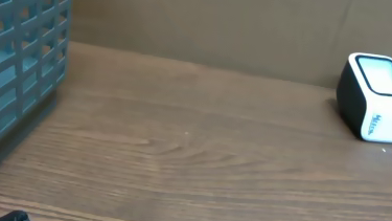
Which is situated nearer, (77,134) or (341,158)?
(77,134)

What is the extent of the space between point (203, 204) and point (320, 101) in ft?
1.069

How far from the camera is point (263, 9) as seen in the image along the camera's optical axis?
57.2 cm

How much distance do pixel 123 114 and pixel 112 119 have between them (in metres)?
0.019

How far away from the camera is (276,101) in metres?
0.542

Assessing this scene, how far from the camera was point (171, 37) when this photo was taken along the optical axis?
62.4cm

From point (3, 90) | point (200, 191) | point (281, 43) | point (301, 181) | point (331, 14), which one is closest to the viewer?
point (3, 90)

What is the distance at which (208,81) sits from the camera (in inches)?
22.42

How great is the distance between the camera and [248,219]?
0.322m

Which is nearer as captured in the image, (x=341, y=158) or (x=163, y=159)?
(x=163, y=159)

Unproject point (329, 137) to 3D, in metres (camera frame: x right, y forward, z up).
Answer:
(0.185, 0.466, -0.038)

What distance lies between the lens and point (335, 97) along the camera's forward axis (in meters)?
0.579

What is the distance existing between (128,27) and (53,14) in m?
0.284

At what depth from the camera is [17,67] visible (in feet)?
0.998

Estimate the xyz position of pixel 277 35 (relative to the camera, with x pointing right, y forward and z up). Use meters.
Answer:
(0.143, 0.589, 0.132)

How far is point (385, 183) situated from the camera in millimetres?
395

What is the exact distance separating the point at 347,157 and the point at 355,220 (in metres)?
0.112
